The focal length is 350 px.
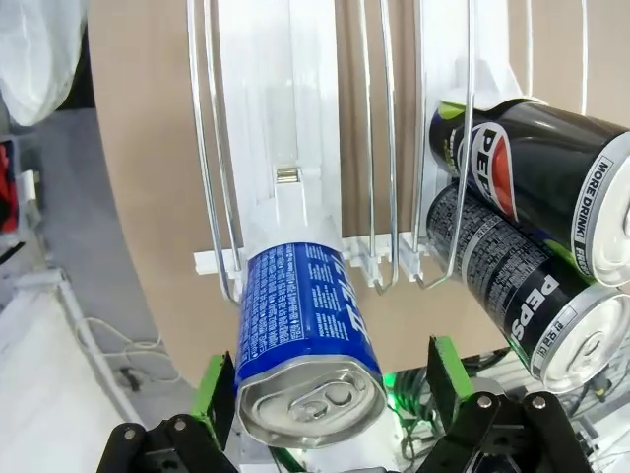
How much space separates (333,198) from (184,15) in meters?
0.146

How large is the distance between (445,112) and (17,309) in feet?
5.328

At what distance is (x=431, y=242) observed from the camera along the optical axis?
23.2cm

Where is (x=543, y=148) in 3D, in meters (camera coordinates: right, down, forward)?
(0.081, -0.039, 0.108)

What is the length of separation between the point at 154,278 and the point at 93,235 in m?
1.142

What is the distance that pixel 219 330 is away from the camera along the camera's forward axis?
0.269 meters

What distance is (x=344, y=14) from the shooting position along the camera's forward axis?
0.172 metres

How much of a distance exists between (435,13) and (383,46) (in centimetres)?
4.1

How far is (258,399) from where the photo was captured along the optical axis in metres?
0.107

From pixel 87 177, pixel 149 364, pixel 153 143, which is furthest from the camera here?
pixel 149 364

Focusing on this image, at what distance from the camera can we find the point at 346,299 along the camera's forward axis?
0.441 ft

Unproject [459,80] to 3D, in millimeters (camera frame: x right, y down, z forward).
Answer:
(86, -109, 193)

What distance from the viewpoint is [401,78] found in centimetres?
19.3

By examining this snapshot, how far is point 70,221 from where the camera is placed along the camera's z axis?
42.69 inches

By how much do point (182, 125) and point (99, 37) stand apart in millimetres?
83

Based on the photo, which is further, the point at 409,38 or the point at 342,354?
the point at 409,38

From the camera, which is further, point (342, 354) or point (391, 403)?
point (391, 403)

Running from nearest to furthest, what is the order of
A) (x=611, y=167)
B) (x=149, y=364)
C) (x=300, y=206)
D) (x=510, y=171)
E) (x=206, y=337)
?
(x=611, y=167), (x=510, y=171), (x=300, y=206), (x=206, y=337), (x=149, y=364)

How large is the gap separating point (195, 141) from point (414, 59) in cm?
14.2

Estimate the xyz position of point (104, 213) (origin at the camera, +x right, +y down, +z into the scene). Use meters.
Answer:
(-0.768, -0.147, 1.094)

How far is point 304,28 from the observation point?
0.171 m

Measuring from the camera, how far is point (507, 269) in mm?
146

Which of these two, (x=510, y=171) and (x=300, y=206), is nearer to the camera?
(x=510, y=171)
